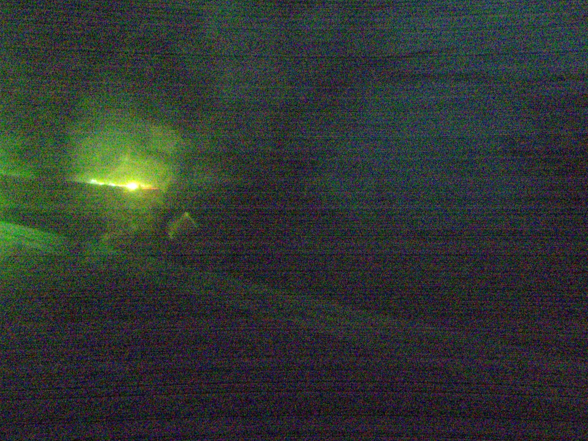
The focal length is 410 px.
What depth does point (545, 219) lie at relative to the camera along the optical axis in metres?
4.86

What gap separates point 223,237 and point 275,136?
7.59 feet

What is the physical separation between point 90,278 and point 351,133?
708 cm

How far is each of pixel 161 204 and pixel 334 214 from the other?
457cm

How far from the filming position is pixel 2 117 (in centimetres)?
1322

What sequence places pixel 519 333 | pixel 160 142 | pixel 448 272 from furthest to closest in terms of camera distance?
1. pixel 448 272
2. pixel 519 333
3. pixel 160 142

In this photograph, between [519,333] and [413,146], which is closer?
[413,146]

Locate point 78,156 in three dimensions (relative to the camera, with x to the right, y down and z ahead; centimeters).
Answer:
(-557, -160, 1134)

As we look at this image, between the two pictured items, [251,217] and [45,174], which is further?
[45,174]

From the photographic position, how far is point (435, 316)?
15414 millimetres

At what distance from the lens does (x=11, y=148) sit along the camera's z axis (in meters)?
13.9

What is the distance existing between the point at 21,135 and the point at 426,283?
2124 cm

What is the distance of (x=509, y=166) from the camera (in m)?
4.77

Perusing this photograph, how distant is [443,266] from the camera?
39679 millimetres

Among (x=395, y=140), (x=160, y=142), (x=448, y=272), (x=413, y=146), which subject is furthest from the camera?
(x=448, y=272)

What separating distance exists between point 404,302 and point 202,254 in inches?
469

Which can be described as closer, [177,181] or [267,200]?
[267,200]

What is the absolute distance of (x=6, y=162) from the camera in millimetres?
14283

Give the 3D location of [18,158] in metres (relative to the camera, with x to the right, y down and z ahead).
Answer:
(-7.95, -1.73, 12.81)

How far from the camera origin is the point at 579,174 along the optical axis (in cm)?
407

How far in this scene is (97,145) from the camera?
44.9ft

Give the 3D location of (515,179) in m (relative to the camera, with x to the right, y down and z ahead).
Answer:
(2.85, -0.51, 5.01)

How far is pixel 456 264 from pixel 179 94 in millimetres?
41336
